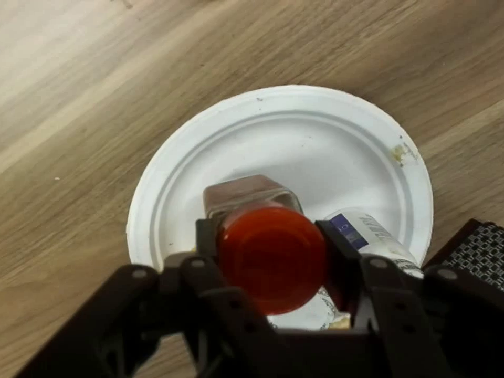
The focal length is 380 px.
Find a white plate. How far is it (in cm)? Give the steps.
Position in the image: (302, 134)
Endpoints: (140, 179), (427, 172)
Apparent span = √((427 - 140)² + (179 - 172)²) = 287 px
Real span ≈ 19.5 cm
Depth = focal length · real span / apparent span = 380 · 19.5 / 287 = 25.8 cm
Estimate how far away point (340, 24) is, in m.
0.248
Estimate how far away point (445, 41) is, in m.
0.252
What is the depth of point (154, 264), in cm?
28.6
